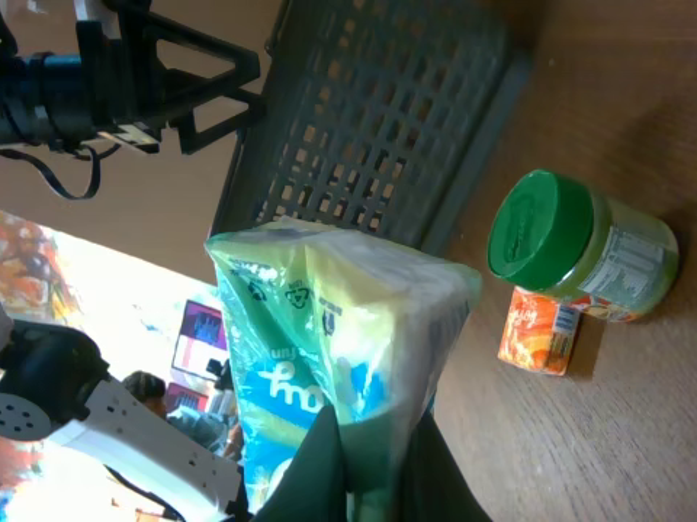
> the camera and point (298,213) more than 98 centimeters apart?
No.
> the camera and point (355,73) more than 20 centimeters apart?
Yes.
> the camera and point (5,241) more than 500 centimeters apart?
No.
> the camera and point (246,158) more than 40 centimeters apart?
Yes.
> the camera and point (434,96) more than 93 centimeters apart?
No.
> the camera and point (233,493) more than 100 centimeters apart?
No.
